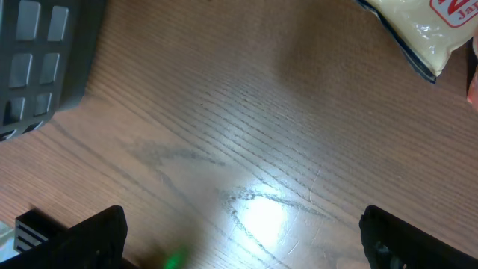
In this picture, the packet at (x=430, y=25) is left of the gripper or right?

right

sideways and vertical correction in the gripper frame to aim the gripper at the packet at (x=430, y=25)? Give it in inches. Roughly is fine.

4 to the right and 3 up

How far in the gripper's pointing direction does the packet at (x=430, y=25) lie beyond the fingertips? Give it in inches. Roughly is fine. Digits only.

3

